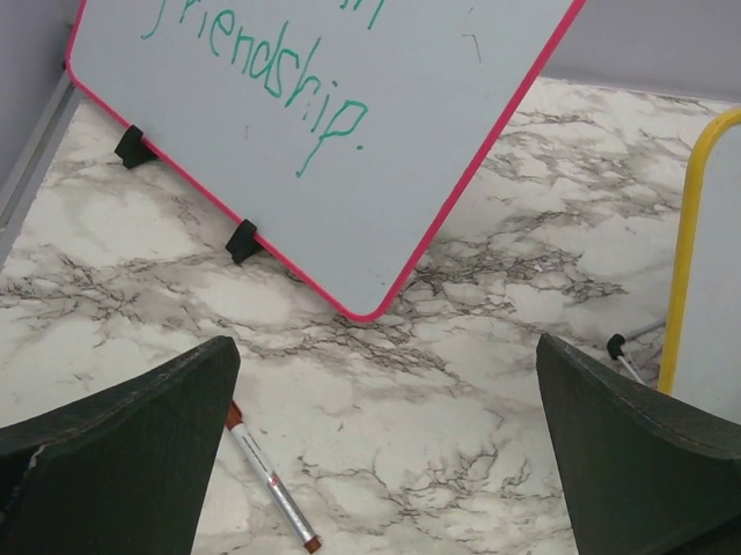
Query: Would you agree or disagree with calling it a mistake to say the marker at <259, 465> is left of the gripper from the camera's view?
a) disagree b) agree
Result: a
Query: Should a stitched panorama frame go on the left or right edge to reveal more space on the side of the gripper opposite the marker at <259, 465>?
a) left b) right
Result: b
